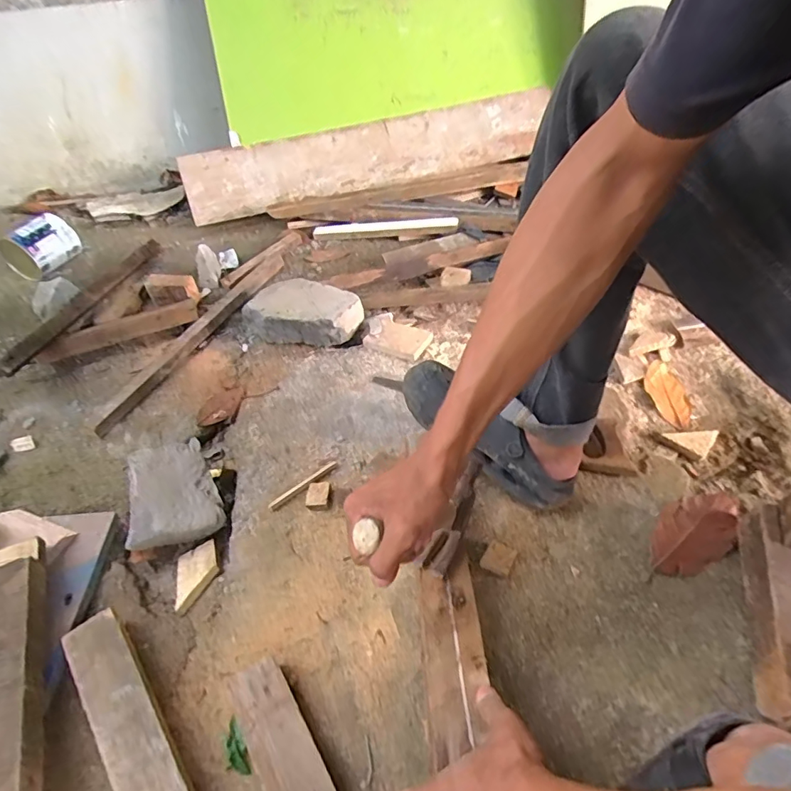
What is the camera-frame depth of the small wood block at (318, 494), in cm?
69.6
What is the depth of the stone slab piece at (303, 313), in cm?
96.1
